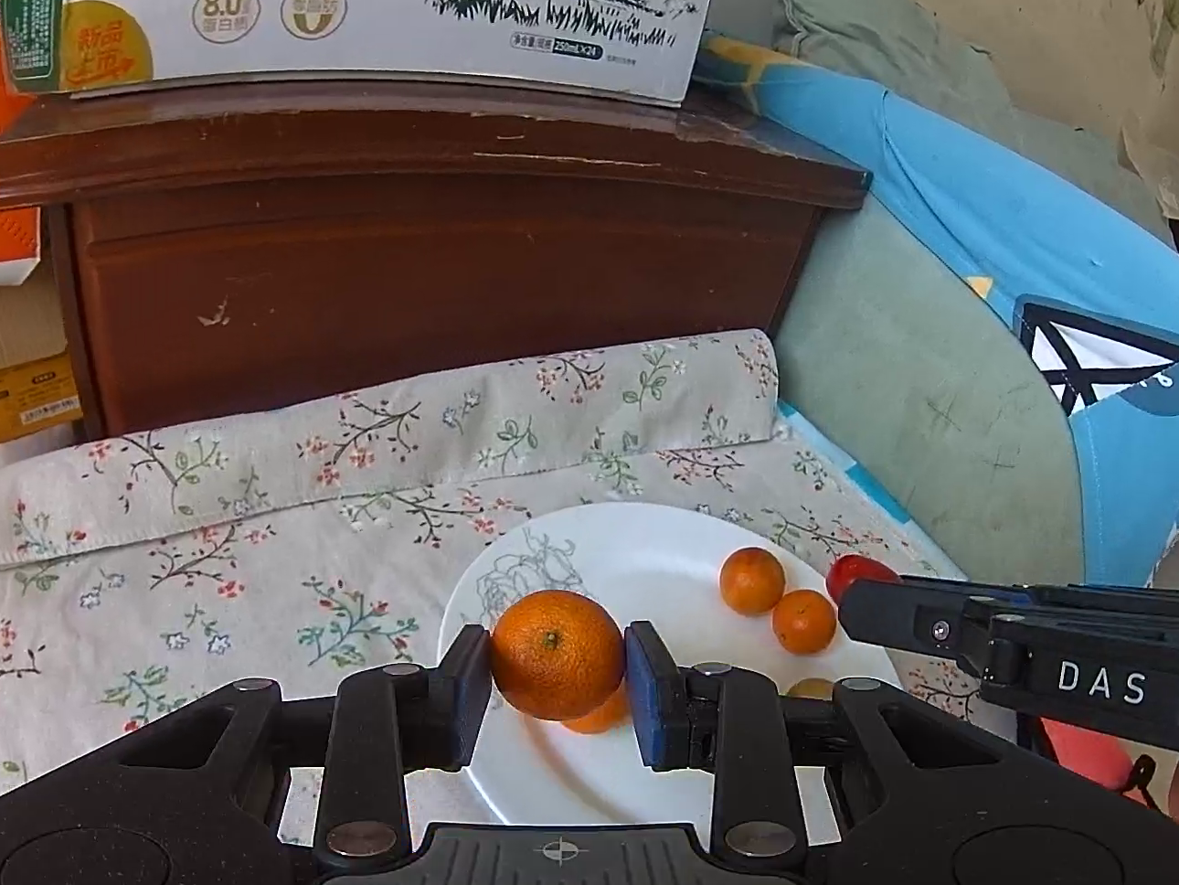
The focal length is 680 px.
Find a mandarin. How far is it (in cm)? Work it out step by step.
Pixel: (554, 645)
Edges: (557, 591), (557, 719)
Apparent size = 719 − 591 = 128 px
True size ≈ 2.8 cm
Distance from the camera = focal length × true size / apparent size = 680 × 2.8 / 128 = 14.9 cm
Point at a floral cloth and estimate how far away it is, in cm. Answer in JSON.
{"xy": [67, 596], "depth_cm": 23.1}
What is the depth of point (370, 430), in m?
0.310
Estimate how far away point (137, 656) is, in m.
0.223
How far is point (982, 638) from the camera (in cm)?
13.4
